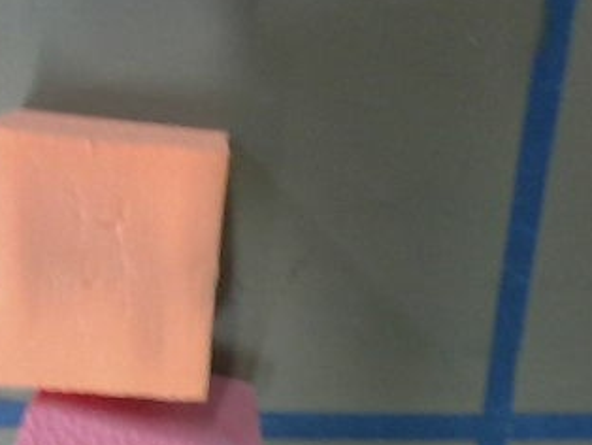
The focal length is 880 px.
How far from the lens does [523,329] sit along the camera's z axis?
0.278 meters

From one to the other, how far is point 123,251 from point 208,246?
2.0cm

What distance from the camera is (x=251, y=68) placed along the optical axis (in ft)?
0.836

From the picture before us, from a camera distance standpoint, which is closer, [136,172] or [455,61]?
[136,172]

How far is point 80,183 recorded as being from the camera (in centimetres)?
20.0

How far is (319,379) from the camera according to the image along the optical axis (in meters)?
0.275

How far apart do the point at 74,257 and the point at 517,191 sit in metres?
0.136

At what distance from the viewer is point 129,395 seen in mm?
212

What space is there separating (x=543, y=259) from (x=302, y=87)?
0.300ft

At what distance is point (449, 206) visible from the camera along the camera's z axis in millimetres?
267

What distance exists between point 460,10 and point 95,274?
5.10 inches

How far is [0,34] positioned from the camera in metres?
0.248

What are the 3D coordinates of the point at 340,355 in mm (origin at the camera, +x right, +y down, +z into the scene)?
(14, 42, 274)

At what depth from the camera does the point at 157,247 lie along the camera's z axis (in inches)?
8.06

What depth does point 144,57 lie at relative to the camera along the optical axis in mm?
252

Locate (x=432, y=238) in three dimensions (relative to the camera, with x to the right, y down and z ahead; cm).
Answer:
(4.2, 0.5, 26.9)

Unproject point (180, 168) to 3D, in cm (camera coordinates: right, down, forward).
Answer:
(-2.6, -1.2, 20.3)

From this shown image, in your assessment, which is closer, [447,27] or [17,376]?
[17,376]

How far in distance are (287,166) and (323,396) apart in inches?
2.90

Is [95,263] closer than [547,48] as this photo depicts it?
Yes

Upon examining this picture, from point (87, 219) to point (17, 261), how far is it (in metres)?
0.019
